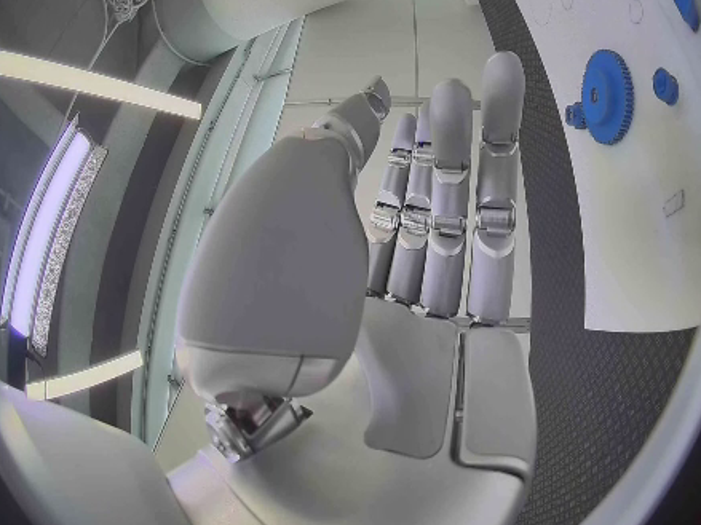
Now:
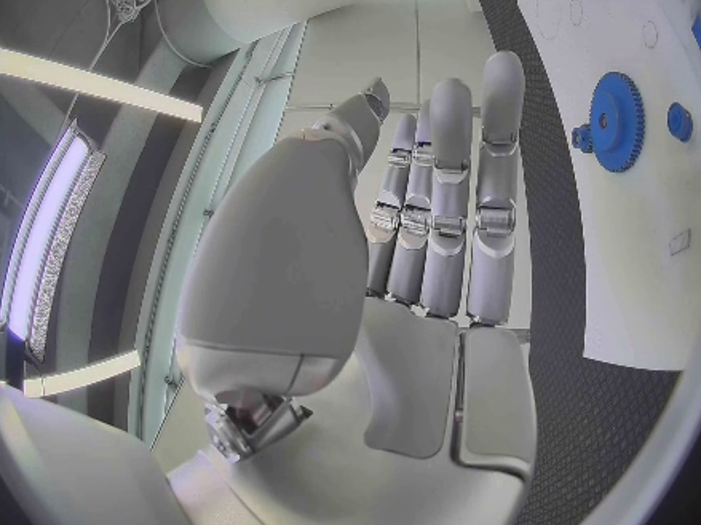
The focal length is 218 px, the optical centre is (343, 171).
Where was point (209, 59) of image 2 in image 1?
[208, 58]
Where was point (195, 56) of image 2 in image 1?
[193, 55]
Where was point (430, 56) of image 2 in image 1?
[427, 50]
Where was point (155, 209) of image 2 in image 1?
[155, 208]
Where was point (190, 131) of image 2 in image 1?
[190, 129]
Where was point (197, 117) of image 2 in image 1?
[196, 114]
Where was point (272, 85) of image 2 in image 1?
[270, 82]
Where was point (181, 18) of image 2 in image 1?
[178, 17]
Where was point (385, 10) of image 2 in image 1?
[382, 5]
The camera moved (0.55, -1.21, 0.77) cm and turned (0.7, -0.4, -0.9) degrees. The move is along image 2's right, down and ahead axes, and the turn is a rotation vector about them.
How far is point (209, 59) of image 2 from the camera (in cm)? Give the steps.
Match in image 1: (208, 58)
Lens distortion: too large to triangulate
Estimated depth ≈ 168.4 cm
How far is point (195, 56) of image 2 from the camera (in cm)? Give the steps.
Match in image 1: (193, 55)
Lens distortion: too large to triangulate
Estimated depth ≈ 160.9 cm
